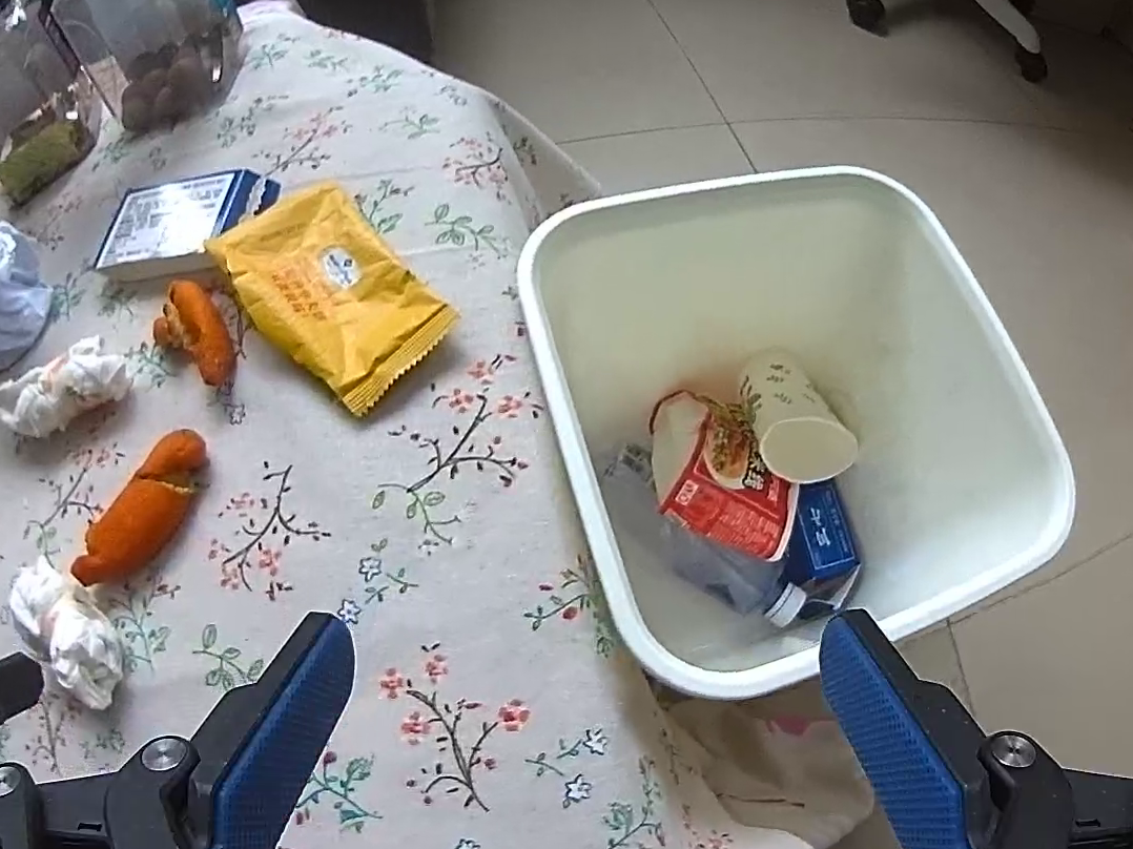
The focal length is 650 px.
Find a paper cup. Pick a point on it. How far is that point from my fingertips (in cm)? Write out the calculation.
Where the fingertips would meet: at (593, 621), depth ≈ 12.9 cm
Paper cup: at (803, 441), depth ≈ 40.4 cm
Forward = object depth - fingertip depth = 40.4 - 12.9 = 27.5 cm
Right of the fingertips ≈ 13.8 cm
Down from the fingertips ≈ -3.8 cm
Total distance = sqrt(forward^2 + right^2 + down^2) = sqrt(27.5^2 + 13.8^2 + (-3.8)^2) = 31.0 cm
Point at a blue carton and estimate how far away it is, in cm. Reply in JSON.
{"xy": [821, 546], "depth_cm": 43.7}
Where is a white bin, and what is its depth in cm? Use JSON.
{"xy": [645, 294], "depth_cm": 34.5}
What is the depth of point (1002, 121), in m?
0.74
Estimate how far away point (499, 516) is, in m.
0.24
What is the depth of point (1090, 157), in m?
0.73
